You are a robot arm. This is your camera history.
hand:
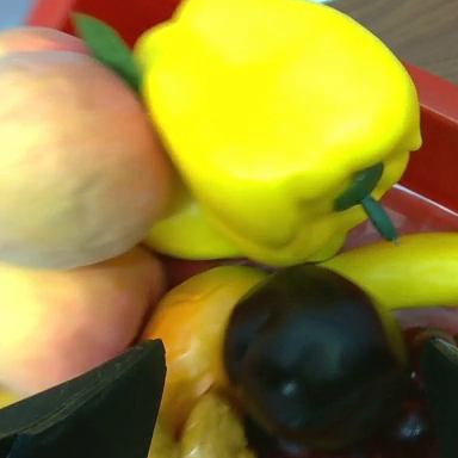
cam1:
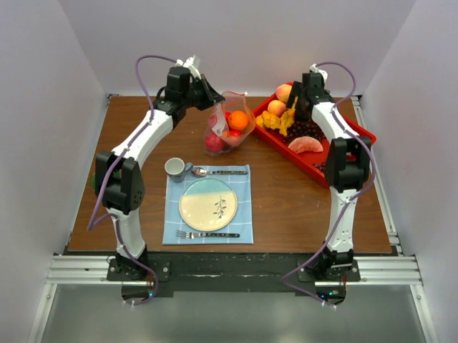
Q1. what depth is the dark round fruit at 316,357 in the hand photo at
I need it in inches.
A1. About 6 inches

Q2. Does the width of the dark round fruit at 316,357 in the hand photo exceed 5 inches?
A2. Nope

